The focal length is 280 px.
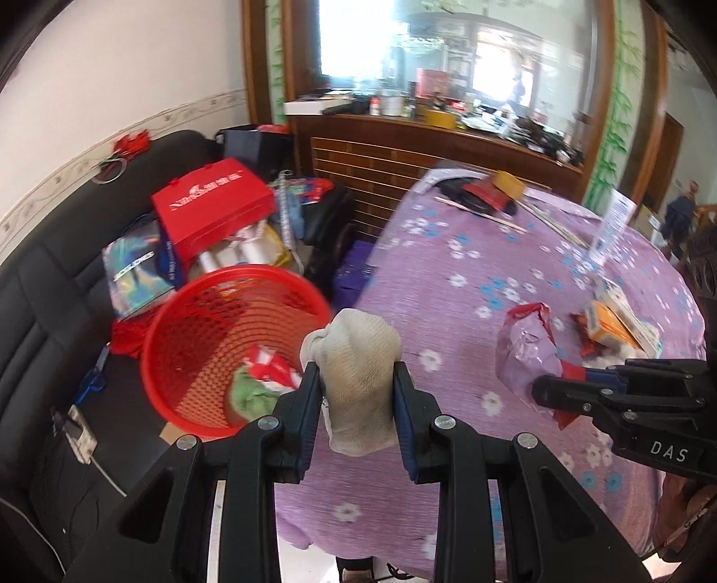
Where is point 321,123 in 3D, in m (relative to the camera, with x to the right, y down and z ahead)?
(-0.150, -0.727, 0.969)

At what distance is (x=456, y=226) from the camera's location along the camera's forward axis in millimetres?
447

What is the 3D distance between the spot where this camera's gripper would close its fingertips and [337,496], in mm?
129

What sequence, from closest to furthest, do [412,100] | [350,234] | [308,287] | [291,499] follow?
[291,499] < [308,287] < [412,100] < [350,234]

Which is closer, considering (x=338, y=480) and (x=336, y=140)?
(x=338, y=480)

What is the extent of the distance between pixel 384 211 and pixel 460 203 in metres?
0.632

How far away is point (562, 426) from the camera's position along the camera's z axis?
121 mm

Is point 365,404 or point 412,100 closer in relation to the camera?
point 365,404

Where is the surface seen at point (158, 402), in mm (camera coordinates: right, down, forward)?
(-180, 94, 188)

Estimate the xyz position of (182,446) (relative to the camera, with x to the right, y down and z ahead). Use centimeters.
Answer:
(-5.2, 4.4, 6.1)

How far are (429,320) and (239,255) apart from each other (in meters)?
0.647

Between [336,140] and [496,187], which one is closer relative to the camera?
[496,187]

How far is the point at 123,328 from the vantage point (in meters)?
0.623

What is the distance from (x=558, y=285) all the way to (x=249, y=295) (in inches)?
18.12

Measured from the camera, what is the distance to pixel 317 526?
0.160m

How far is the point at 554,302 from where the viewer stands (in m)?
0.331

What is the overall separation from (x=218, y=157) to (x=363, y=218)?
71.4 cm

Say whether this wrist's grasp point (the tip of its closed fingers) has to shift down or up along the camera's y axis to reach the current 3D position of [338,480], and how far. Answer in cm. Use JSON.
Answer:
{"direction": "down", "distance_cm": 11.0}

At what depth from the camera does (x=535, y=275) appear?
0.371 metres

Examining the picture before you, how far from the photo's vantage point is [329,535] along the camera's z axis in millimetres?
156

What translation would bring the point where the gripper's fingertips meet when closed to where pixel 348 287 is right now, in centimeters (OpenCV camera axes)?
(-3.3, -7.9, 90.2)

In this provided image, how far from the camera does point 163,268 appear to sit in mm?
691

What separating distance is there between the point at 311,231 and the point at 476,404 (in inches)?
32.62

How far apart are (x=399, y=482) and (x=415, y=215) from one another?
41.7 cm

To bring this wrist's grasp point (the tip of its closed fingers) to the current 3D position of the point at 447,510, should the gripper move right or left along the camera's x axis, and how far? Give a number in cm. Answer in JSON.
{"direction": "right", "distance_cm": 2.1}

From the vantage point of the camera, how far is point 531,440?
0.207 ft

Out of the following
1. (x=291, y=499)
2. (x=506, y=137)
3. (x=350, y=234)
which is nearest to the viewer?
(x=291, y=499)
